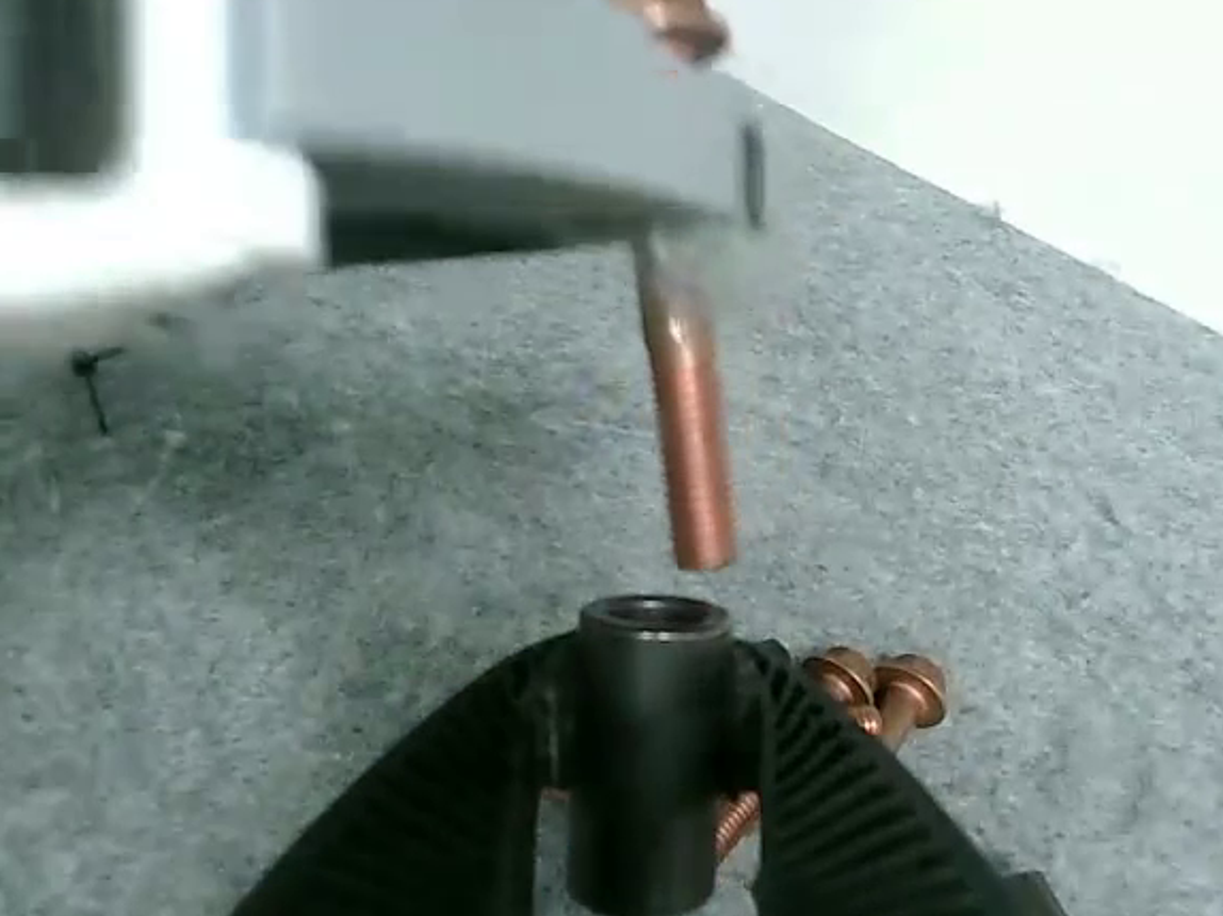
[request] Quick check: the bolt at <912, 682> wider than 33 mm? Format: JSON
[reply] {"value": false}
